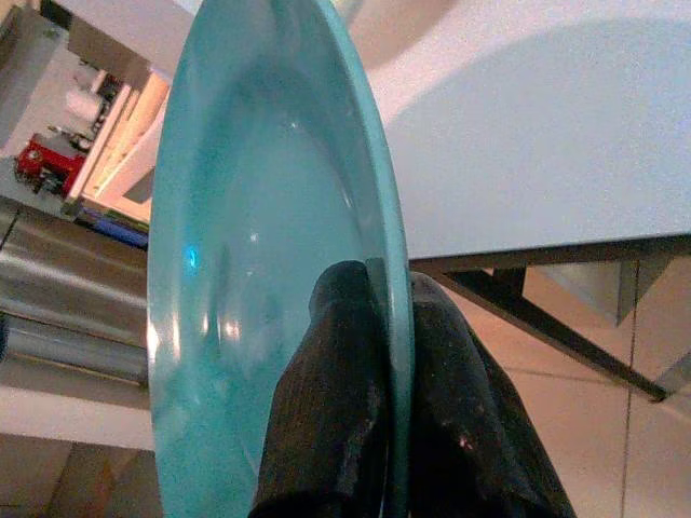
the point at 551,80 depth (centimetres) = 18
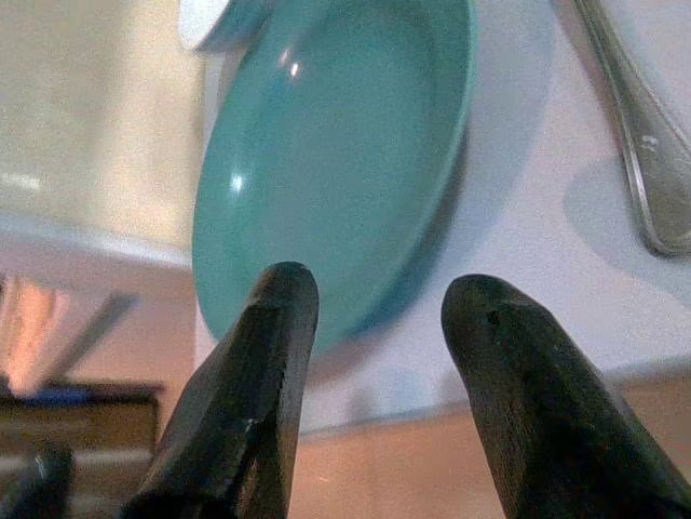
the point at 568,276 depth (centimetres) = 13
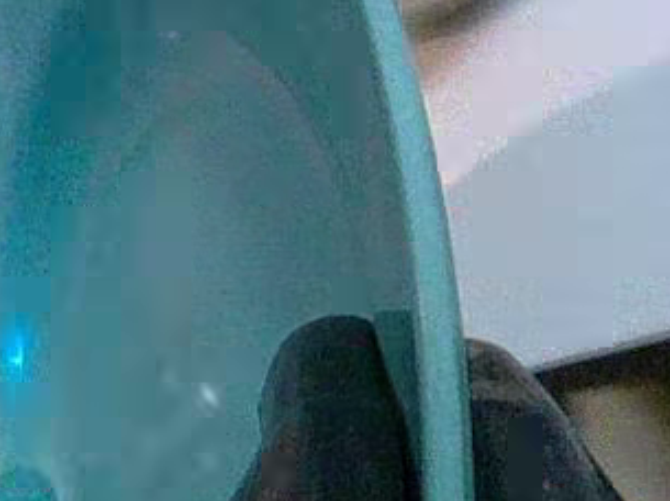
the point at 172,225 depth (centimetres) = 16
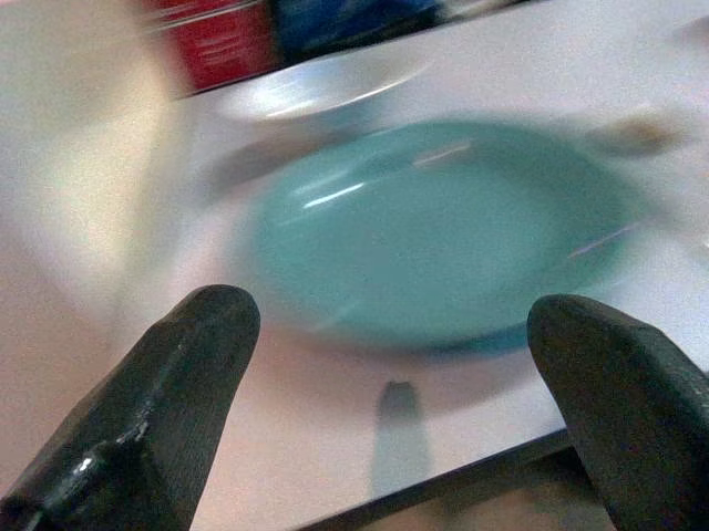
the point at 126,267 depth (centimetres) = 28
